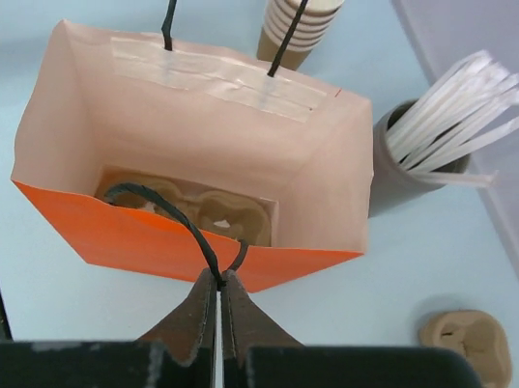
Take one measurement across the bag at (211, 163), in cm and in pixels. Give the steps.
Physical size ≈ 22.6 cm
Opposite edges: (18, 130), (368, 191)
Size in pixels = √((368 − 18)² + (191 − 130)²) = 355 px
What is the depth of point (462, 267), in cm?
56.3
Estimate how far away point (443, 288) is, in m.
0.55
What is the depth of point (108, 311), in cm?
47.1
